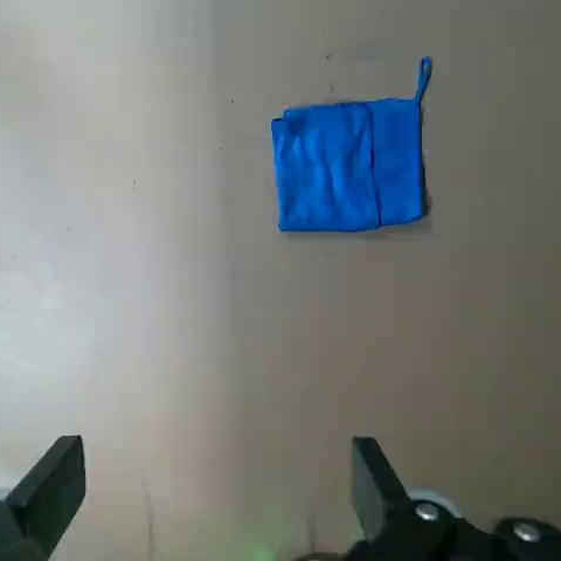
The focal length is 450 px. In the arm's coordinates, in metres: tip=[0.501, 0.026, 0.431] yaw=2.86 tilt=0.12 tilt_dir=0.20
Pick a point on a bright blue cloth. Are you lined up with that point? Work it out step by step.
Bright blue cloth: at (350, 164)
Where the gripper would land: (276, 268)
Error right in the image ~ 0.088 m
Error up in the image ~ 0.125 m
Image right, in the arm's axes = (cos(yaw), sin(yaw)) = (cos(2.86), sin(2.86)) = (-0.961, 0.278)
Image up, in the arm's axes = (-sin(yaw), cos(yaw)) = (-0.278, -0.961)
Move = error right * image right + error up * image up = 0.088 * (-0.961, 0.278) + 0.125 * (-0.278, -0.961) = (-0.119, -0.096) m
New position = tip + move = (0.501, 0.026) + (-0.119, -0.096) = (0.382, -0.070) m
Length of the move = sqrt((-0.119)**2 + (-0.096)**2) = 0.153 m
Lined up (within 0.02 m)? 0.153 >= 0.02, so no
